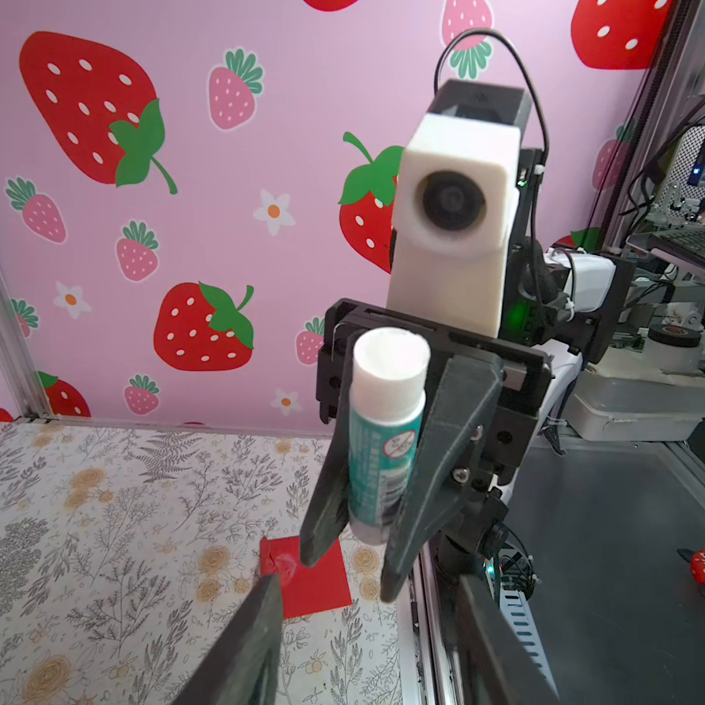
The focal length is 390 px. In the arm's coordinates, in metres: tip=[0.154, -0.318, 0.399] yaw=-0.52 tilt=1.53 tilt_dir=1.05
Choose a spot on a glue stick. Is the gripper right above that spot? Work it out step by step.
Glue stick: pixel (386, 439)
Going straight down, the gripper lands: below the picture
Error right in the picture ≈ 0.001 m
Error up in the picture ≈ 0.027 m
Picture right, in the arm's axes = (cos(yaw), sin(yaw)) = (cos(-0.52), sin(-0.52)) = (0.868, -0.497)
Picture up, in the arm's axes = (-sin(yaw), cos(yaw)) = (0.497, 0.868)
Move = error right * picture right + error up * picture up = 0.001 * (0.868, -0.497) + 0.027 * (0.497, 0.868) = (0.014, 0.023) m
Goal = tip + move = (0.154, -0.318) + (0.014, 0.023) = (0.168, -0.295) m
Length of the move = sqrt(0.014^2 + 0.023^2) = 0.027 m
Lined up (within 0.02 m)? 0.027 >= 0.02, so no
